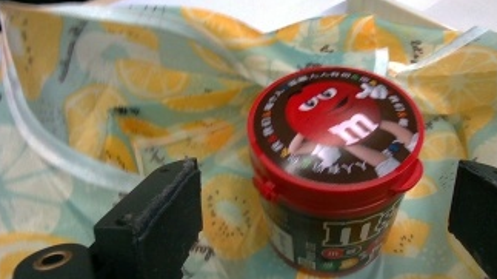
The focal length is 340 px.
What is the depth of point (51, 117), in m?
0.148
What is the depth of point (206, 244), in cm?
12.0
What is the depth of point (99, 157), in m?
0.168
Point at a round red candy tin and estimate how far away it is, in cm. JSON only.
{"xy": [336, 124], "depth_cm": 11.8}
